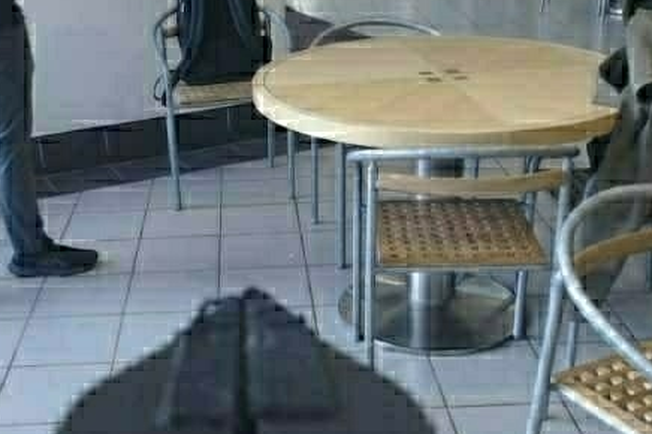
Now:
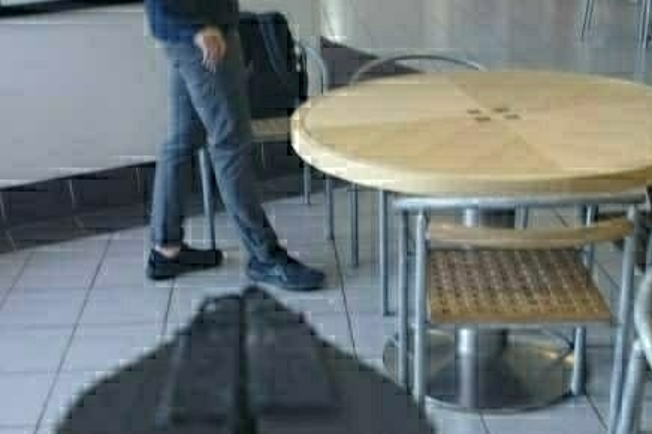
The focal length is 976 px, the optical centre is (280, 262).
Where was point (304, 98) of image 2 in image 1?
[268, 61]
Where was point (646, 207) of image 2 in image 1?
[582, 160]
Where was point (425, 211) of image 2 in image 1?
[376, 161]
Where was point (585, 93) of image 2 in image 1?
[531, 56]
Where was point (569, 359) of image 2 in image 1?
[512, 307]
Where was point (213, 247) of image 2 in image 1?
[178, 206]
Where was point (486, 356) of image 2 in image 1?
[437, 305]
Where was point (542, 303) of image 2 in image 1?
[483, 249]
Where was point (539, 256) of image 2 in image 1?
[483, 207]
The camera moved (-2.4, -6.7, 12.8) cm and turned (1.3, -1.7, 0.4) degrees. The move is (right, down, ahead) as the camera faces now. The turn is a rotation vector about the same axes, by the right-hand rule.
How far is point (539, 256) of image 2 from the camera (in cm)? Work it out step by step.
Match in image 1: (483, 207)
Lens distortion: small
Corrected for the turn = (483, 207) rotated by (-1.3, 1.7, -0.4) degrees = (513, 227)
Disparity in y = 227 − 256 = -29 px
Pixels from centre = 227 − 262 = -35 px
Depth = (focal length × move down − pixels from centre × move ahead) ÷ disparity = (976 × (-6.7) − (-35) × 12.8) ÷ (-29) = (-6539.2 − (-448)) ÷ (-29) = -6091.2 ÷ (-29) = 210.0 cm
